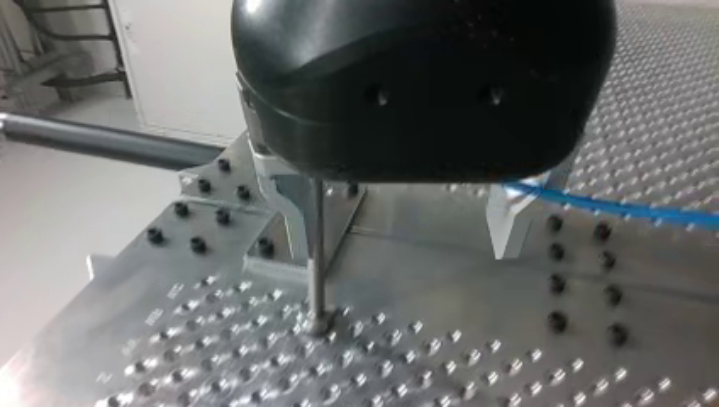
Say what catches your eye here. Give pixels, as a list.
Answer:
- post [314, 262]

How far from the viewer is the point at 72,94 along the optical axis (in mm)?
2064

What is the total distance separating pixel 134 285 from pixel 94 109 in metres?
2.01

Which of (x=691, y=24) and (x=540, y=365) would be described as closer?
(x=540, y=365)

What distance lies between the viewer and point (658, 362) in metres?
0.26

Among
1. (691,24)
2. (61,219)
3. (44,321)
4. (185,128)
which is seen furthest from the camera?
(185,128)

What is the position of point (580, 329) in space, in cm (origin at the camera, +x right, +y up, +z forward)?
(11.4, -6.1, 27.3)

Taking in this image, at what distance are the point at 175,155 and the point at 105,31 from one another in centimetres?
178.1

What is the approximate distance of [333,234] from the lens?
0.33m

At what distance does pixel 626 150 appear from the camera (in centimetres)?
43.1

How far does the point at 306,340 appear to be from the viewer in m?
0.26

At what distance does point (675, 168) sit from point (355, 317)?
299 mm

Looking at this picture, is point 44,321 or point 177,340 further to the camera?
point 44,321

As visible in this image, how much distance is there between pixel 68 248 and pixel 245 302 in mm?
1316

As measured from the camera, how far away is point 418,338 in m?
0.27

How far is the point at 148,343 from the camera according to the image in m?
0.26

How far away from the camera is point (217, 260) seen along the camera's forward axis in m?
0.31

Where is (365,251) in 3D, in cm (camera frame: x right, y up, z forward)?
(0.1, -2.3, 31.9)
